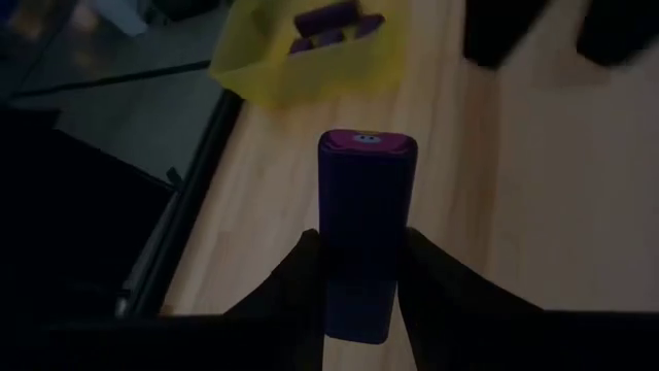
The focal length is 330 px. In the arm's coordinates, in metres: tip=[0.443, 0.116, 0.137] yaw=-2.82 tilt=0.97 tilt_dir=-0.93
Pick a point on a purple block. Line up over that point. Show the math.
Purple block: pixel (362, 223)
Spot straight below the gripper: (362, 246)
Offset right in the image ≈ 0.007 m
Offset up in the image ≈ -0.001 m
Image right, in the arm's axes = (cos(yaw), sin(yaw)) = (cos(-2.82), sin(-2.82)) = (-0.949, -0.316)
Image up, in the arm's axes = (-sin(yaw), cos(yaw)) = (0.316, -0.949)
Move = offset right * image right + offset up * image up = 0.007 * (-0.949, -0.316) + (-0.001) * (0.316, -0.949) = (-0.007, -0.001) m
Target = tip + move = (0.443, 0.116) + (-0.007, -0.001) = (0.436, 0.115) m
Length of the move = sqrt((-0.007)^2 + (-0.001)^2) = 0.007 m
Lined up to begin with (within 0.02 m)? 0.007 < 0.02, so yes
